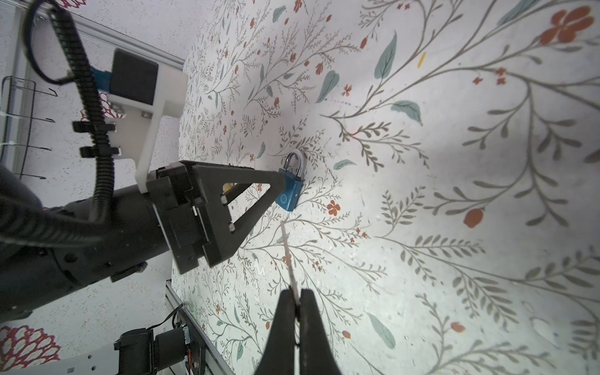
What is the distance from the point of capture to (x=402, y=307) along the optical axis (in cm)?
14.6

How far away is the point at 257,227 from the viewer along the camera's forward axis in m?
0.295

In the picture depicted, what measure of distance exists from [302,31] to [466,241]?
25.5 cm

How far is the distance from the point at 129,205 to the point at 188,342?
1.506 feet

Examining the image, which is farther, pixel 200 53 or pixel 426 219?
pixel 200 53

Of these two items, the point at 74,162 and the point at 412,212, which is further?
the point at 74,162

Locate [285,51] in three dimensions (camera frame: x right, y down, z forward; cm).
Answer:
(-1.7, -16.0, 27.3)

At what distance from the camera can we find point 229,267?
357 mm

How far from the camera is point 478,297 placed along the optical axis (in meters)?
0.117

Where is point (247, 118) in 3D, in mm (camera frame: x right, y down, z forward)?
(-82, -97, 341)

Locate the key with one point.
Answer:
(288, 256)

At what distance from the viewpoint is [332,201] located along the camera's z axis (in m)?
0.199

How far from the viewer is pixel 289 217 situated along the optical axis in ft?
0.804

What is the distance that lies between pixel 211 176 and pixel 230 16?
0.431 metres

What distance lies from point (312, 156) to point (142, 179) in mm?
147

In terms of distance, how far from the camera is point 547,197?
0.329ft

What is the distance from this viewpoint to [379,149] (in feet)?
0.544
